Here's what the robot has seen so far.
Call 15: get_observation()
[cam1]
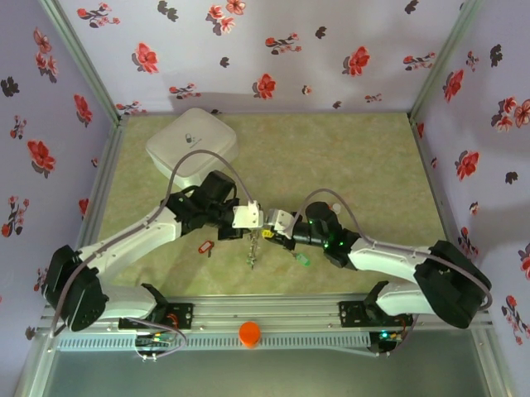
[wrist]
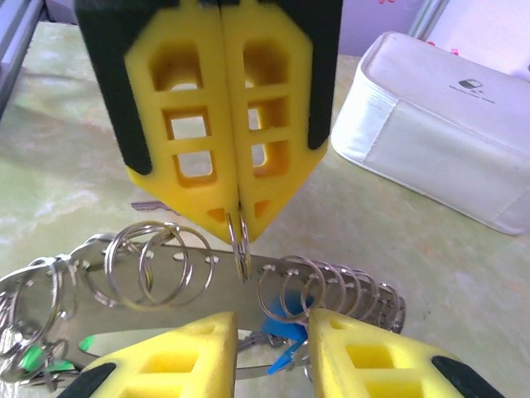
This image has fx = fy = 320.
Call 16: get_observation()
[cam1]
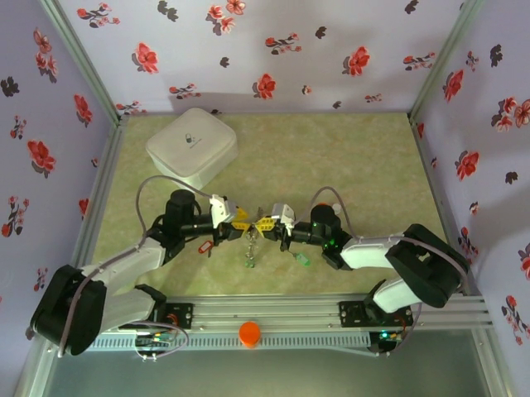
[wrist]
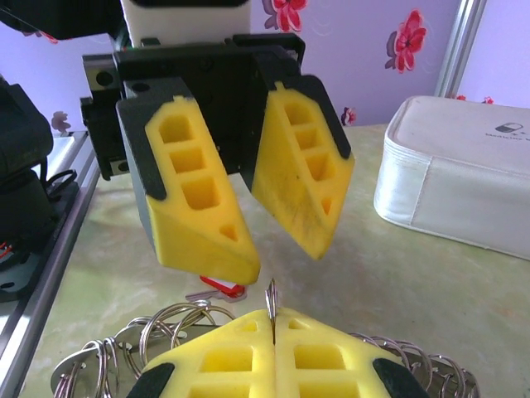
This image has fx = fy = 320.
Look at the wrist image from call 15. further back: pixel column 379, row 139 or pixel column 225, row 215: pixel column 379, row 139
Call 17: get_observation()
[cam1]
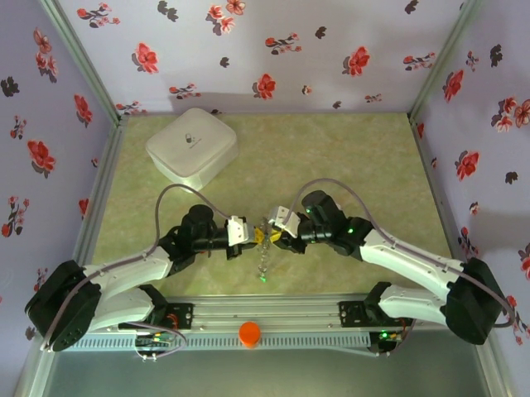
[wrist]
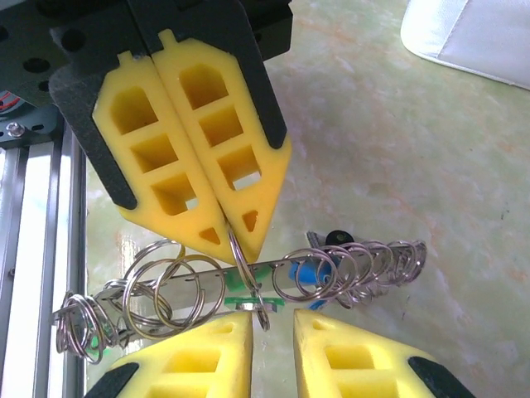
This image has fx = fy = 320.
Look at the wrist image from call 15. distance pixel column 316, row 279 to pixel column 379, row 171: 29.2 cm
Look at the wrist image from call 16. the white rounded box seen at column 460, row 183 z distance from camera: 31.6 cm
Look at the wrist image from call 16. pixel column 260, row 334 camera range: 7.5 cm
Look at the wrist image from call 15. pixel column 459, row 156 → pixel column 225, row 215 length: 31.8 cm
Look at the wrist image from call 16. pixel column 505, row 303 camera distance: 27.9 cm
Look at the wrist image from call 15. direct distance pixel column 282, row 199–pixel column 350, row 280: 5.0 cm
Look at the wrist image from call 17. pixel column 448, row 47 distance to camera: 32.4 cm
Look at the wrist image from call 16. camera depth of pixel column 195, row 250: 9.9 cm
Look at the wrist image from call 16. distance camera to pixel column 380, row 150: 54.9 cm
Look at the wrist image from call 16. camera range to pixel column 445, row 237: 35.0 cm
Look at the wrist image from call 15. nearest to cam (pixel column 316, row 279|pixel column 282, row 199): pixel column 282, row 199
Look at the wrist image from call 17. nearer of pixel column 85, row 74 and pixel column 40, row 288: pixel column 85, row 74
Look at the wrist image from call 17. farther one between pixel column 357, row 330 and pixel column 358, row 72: pixel column 358, row 72
